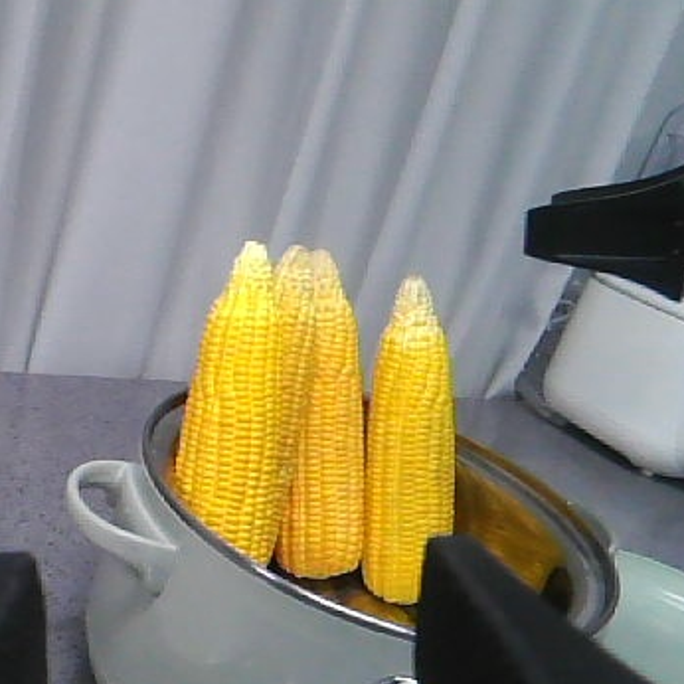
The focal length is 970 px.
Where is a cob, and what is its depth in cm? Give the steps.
Location: (412, 396)
Endpoints: (406, 602), (416, 278)
Size in pixels = sqrt((416 - 406)^2 + (602 - 278)^2) = 324 px
Actual size: about 18.1 cm
Depth = focal length * actual size / size in pixels = 970 * 18.1 / 324 = 54.2 cm
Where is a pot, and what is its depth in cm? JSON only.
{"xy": [261, 683], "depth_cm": 39.3}
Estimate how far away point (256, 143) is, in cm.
83.2
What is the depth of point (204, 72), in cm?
76.8
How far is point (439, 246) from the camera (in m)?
0.97
